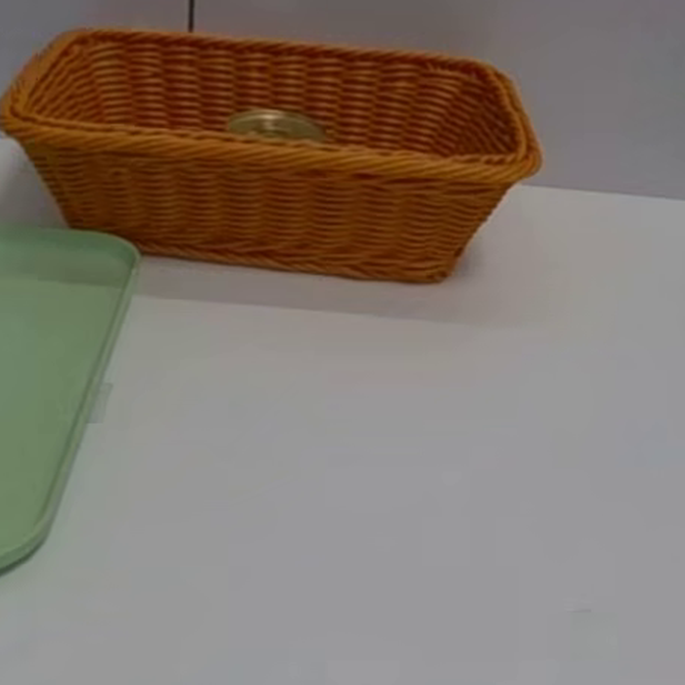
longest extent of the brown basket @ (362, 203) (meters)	0.264
